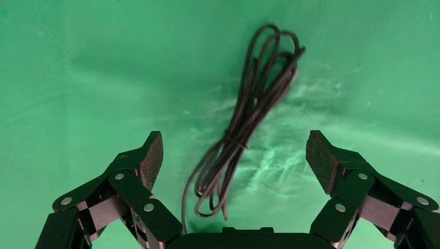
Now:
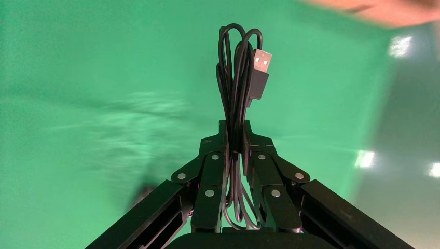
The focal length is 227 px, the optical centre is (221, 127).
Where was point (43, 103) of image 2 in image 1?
[110, 82]
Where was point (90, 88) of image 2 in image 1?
[179, 57]
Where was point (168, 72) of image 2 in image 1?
[307, 28]
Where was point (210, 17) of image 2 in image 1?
out of view
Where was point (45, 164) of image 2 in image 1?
hidden
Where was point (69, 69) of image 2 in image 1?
[148, 25]
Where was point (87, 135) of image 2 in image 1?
[172, 132]
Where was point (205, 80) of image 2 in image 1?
[366, 43]
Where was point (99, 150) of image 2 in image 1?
[189, 154]
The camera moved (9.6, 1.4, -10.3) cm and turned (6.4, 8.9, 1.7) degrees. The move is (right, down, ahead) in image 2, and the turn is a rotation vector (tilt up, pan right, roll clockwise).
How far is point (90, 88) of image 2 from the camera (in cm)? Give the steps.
In image 1: (179, 57)
Lens distortion: small
Corrected for the turn = (179, 57) rotated by (-6.4, -8.9, -1.7) degrees = (141, 83)
Shift in x = 141 - 90 = 51 px
Pixels from centre = 141 - 221 = -80 px
Depth = (focal length × move right - pixels from centre × move ahead) / shift = (227 × 9.6 - (-80) × (-10.3)) / 51 = (2179.2 - 824) / 51 = 1355.2 / 51 = 26.6 cm
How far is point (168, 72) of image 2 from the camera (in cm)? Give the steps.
In image 1: (307, 28)
Lens distortion: small
Corrected for the turn = (307, 28) rotated by (-6.4, -8.9, -1.7) degrees = (264, 59)
Shift in x = 264 - 168 = 96 px
Pixels from centre = 264 - 221 = 43 px
Depth = (focal length × move right - pixels from centre × move ahead) / shift = (227 × 9.6 - 43 × (-10.3)) / 96 = (2179.2 - (-442.9)) / 96 = 2622.1 / 96 = 27.3 cm
